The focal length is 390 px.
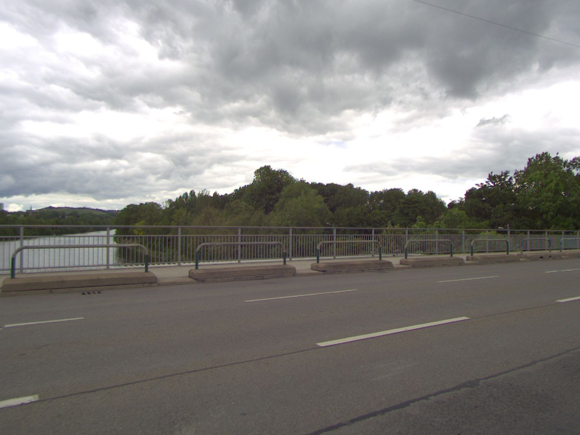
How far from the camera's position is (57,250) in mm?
11036

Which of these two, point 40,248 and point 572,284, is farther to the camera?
point 40,248

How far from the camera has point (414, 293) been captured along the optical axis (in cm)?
823

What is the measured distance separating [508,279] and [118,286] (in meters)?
9.86

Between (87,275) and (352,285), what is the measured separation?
6.23m

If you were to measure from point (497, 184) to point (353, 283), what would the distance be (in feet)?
232

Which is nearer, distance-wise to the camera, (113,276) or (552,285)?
(113,276)

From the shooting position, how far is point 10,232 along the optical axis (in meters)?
10.3

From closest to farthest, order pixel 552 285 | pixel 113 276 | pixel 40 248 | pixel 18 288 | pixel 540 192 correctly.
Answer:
pixel 18 288
pixel 113 276
pixel 552 285
pixel 40 248
pixel 540 192

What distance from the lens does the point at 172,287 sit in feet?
28.7

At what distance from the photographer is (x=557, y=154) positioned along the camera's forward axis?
214ft

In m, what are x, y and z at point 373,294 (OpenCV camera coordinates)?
(1.67, 1.51, 8.01)

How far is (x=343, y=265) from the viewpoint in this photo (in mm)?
13284

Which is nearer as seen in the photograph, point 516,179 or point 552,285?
point 552,285

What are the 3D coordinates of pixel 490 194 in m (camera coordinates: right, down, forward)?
(33.62, -3.81, 68.30)

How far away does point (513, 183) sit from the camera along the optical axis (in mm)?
69653

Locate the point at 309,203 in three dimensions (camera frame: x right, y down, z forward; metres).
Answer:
(3.07, -2.12, 65.51)

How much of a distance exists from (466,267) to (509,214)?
72.3 meters

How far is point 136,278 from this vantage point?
9.38m

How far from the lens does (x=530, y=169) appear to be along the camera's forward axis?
211ft

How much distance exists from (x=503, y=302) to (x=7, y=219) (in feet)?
39.5

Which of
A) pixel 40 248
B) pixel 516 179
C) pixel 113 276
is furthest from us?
pixel 516 179

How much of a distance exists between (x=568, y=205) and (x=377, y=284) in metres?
65.6
